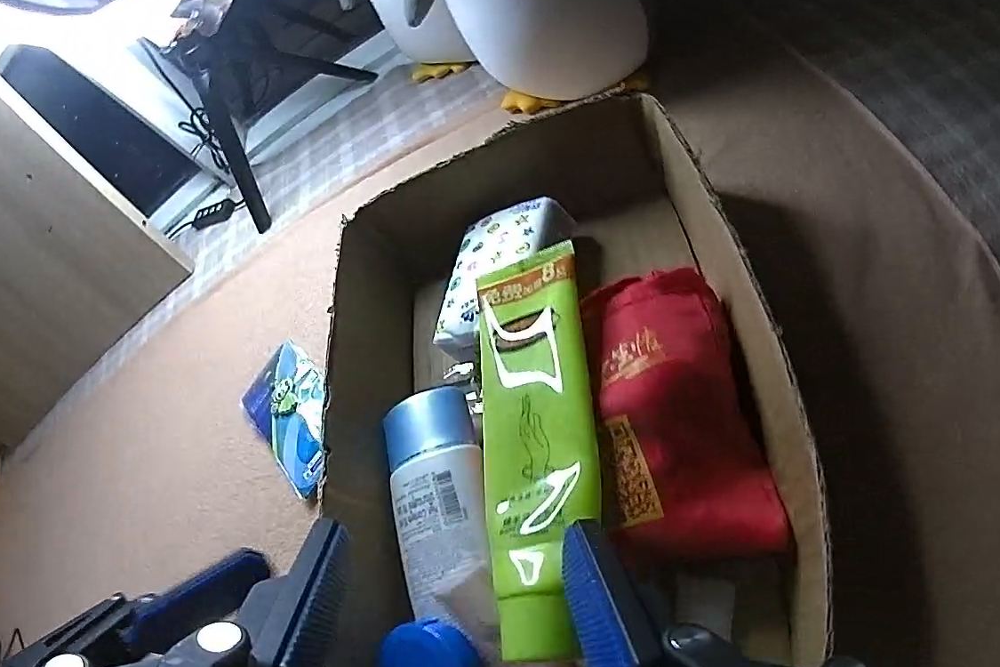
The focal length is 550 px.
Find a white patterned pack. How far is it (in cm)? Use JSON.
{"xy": [504, 254], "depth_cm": 23.4}
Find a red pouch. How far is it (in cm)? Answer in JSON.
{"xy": [683, 431], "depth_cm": 16.8}
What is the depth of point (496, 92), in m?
0.361
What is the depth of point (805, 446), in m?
0.126
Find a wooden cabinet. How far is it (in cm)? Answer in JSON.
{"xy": [6, 272], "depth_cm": 43.5}
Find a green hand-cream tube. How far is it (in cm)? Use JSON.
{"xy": [539, 451], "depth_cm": 17.2}
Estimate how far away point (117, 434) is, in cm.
44.8
